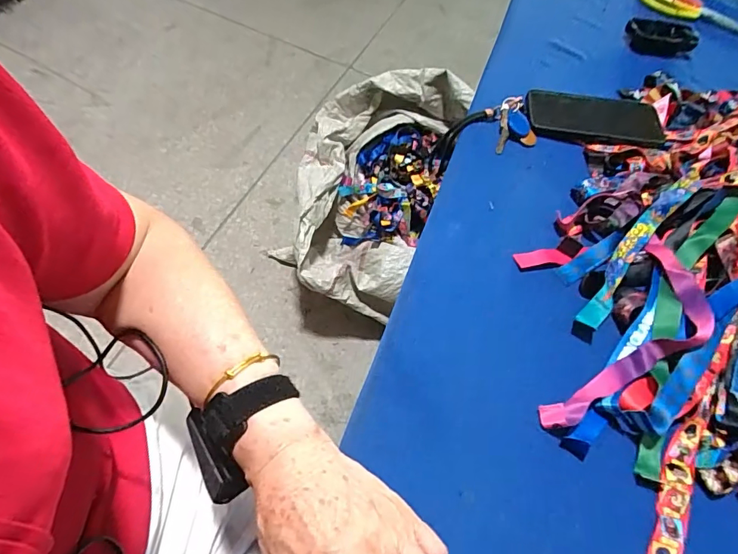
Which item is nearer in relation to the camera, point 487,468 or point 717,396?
point 487,468

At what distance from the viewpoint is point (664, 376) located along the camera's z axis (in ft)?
1.282

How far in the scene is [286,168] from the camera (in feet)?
4.790

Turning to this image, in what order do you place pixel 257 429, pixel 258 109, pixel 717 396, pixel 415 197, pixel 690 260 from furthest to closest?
pixel 258 109 > pixel 415 197 > pixel 690 260 > pixel 717 396 > pixel 257 429

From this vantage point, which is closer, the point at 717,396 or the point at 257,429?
the point at 257,429

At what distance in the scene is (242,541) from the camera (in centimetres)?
41.8

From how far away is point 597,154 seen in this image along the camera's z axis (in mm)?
545

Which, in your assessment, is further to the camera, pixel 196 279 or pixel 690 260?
pixel 690 260

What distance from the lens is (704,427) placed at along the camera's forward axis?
37.9 centimetres

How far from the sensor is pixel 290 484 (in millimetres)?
281

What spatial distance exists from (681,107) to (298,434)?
2.095 feet

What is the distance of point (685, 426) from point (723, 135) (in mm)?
369

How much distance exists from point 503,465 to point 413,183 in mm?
779

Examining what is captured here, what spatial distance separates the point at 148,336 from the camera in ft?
1.096

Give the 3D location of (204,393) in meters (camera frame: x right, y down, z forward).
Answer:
(-0.117, 0.083, 0.321)

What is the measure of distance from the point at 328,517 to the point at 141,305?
0.659 feet

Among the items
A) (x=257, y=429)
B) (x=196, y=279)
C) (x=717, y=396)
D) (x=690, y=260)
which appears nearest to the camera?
(x=257, y=429)

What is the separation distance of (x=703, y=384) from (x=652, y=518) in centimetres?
12.2

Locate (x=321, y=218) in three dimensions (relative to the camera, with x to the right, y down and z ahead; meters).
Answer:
(-0.106, -0.130, 1.001)

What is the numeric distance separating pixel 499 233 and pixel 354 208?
63.6 cm

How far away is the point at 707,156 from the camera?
0.531 metres

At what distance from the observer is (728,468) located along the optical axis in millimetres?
369

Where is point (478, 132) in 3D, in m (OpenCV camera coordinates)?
(0.131, -0.173, 0.543)
